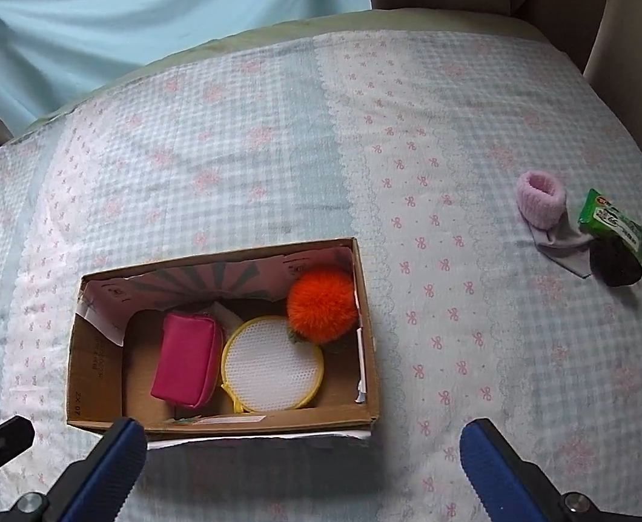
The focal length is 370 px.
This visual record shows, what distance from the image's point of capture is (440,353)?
378mm

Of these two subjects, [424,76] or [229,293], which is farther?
[424,76]

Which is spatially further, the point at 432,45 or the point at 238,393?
the point at 432,45

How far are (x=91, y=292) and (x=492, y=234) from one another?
0.488 m

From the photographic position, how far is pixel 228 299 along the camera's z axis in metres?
0.430

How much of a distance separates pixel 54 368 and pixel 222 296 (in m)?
0.300

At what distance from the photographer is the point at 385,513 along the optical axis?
0.307 meters

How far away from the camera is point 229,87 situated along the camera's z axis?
24.13 inches

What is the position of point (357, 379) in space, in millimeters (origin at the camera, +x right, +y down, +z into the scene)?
(39, 122, 372)

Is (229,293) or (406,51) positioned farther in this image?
(406,51)

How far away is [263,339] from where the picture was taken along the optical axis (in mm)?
383

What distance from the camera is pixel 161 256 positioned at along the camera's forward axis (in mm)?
480

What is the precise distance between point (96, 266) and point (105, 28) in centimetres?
79.6

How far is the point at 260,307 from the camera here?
1.376ft

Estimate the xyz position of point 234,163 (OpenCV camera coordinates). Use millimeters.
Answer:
(-126, -148, 531)

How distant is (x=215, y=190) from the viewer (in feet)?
1.696

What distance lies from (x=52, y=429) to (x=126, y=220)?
1.105 ft

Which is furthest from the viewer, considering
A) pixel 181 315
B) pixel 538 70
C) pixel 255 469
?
pixel 538 70

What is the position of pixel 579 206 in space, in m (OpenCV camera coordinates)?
(0.360, -0.091, 0.426)

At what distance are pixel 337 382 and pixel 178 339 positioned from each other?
177mm

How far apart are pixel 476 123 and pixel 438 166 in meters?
0.115

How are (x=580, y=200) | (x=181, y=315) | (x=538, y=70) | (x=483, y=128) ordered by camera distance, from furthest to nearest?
(x=538, y=70) > (x=483, y=128) > (x=580, y=200) > (x=181, y=315)

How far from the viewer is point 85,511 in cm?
6.1
